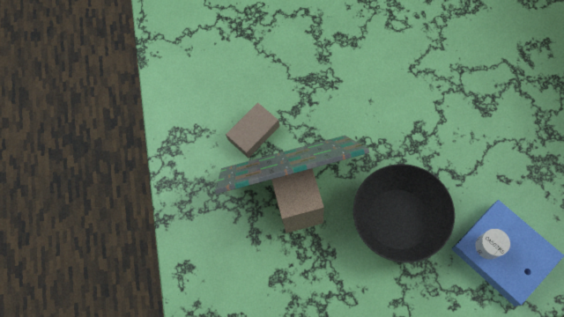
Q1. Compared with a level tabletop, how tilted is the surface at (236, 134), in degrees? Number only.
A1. 0

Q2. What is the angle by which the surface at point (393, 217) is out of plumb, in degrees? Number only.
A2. 90

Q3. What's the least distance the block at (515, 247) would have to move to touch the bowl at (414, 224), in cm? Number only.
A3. 1.8

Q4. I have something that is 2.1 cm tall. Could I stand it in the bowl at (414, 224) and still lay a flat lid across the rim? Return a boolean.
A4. true

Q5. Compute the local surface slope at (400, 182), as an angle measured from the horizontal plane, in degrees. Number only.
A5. 50

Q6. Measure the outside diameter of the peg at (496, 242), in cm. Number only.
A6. 3.1

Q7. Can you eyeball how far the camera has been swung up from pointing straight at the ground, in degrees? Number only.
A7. 19

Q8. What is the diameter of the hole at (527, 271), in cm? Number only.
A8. 0.8

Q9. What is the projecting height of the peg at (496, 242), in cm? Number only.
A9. 2.9

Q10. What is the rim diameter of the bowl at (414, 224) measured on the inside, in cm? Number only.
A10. 11.6

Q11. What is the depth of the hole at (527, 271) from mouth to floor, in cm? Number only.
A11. 0.9

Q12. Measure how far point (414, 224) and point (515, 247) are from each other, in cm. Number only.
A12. 12.0

